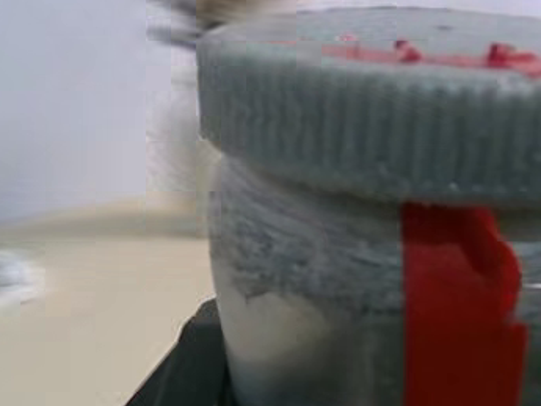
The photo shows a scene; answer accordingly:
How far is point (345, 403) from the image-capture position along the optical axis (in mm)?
57

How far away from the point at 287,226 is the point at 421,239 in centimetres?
1.2

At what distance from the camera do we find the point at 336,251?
0.183 feet

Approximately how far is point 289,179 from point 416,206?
1.2 cm

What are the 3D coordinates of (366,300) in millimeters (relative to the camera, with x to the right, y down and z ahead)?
(9, 9, 55)

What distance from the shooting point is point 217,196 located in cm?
6.4

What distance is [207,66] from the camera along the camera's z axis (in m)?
0.06

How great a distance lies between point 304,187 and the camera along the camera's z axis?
0.187 feet

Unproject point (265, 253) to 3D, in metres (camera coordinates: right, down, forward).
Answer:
(0.000, 0.005, 0.059)

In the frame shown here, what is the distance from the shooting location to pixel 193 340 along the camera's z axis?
0.07 m

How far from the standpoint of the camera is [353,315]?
55 mm

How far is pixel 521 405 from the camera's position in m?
0.05

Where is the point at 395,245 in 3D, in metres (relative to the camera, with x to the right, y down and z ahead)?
(0.011, 0.004, 0.054)

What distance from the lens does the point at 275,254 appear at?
59 mm
